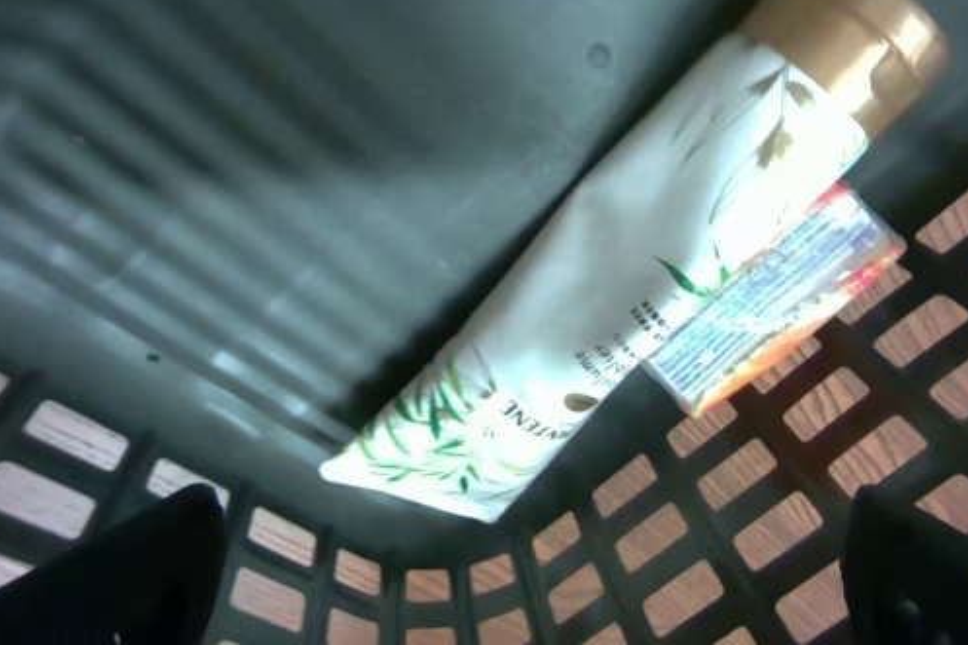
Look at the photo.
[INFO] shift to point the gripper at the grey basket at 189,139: Left 9.2 centimeters, then up 3.5 centimeters.
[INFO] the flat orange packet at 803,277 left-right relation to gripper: Right.
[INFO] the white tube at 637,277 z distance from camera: 17.6 centimeters.
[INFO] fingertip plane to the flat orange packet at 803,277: 9.4 centimeters.
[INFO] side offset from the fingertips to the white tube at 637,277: Right 3.2 centimeters.
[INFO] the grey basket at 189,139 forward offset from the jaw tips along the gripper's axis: 10.4 centimeters.
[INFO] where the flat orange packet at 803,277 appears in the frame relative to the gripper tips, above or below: Above.
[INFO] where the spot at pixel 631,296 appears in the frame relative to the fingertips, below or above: Above.
